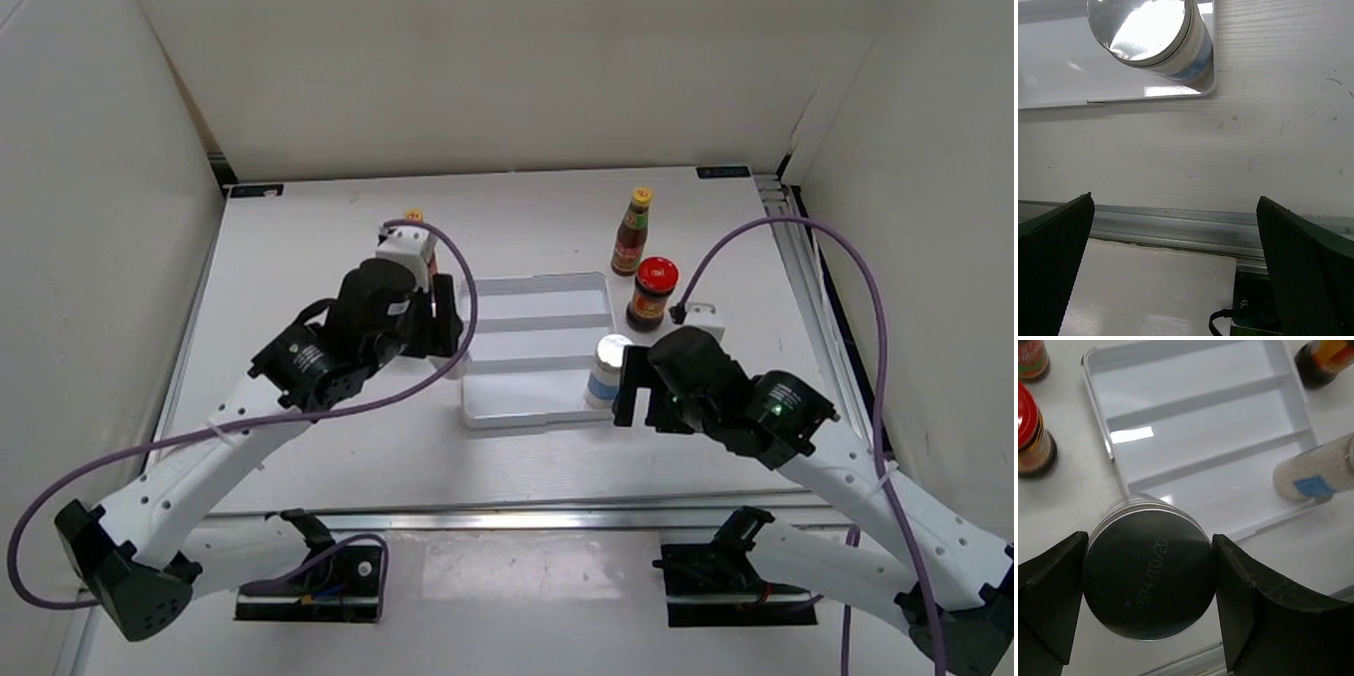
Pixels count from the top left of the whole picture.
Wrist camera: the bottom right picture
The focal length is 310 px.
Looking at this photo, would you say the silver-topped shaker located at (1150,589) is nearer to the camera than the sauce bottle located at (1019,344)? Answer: Yes
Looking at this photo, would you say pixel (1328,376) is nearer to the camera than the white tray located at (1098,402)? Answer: No
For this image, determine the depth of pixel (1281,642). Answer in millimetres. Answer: Approx. 63 millimetres
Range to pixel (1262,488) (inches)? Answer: Approx. 17 inches
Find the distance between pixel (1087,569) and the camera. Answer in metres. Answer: Approx. 0.12 metres
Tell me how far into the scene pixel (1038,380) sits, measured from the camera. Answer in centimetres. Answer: Approx. 37 centimetres
